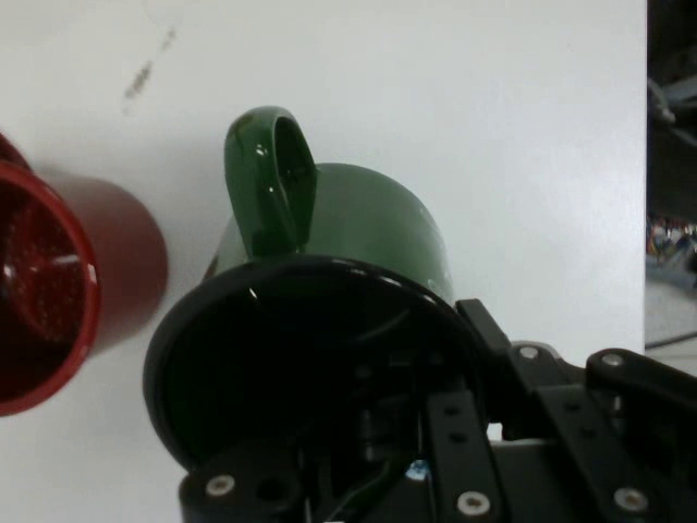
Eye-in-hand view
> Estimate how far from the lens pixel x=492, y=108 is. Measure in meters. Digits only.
0.304
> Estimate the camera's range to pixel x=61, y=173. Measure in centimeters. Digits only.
31.9
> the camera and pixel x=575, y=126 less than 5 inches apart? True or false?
False
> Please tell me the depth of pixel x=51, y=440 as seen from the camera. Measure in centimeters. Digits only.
34.3
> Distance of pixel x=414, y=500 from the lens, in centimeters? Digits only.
10.3
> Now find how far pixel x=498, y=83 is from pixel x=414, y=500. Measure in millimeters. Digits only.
238
